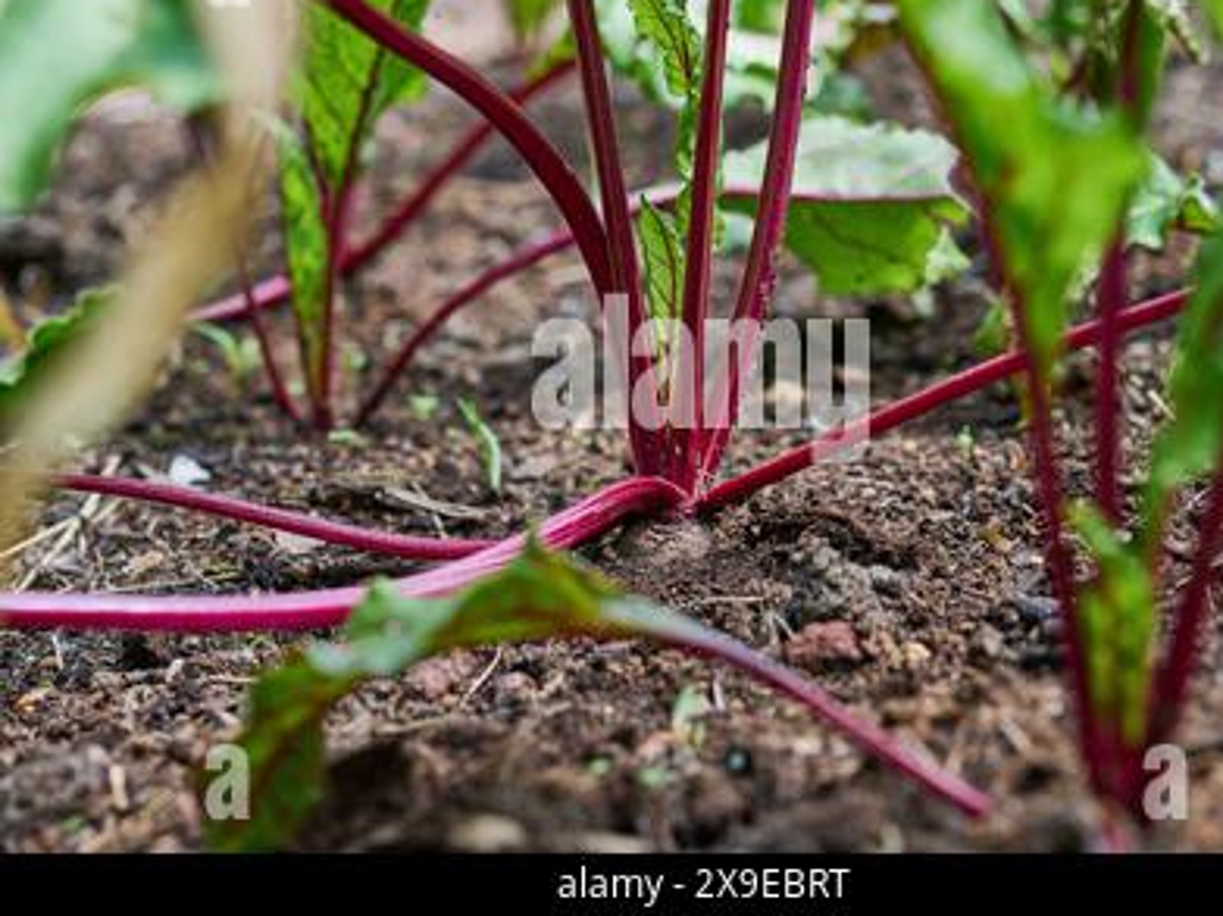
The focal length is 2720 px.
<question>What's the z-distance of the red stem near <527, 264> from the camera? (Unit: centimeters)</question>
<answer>62.8 cm.</answer>
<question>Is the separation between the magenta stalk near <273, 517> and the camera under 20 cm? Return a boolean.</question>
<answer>False</answer>
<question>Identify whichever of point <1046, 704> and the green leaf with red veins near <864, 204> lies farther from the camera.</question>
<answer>The green leaf with red veins near <864, 204>.</answer>
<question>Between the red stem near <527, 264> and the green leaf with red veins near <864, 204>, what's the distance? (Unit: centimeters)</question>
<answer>8.5 cm.</answer>
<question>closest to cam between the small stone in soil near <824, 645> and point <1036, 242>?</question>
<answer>Point <1036, 242>.</answer>
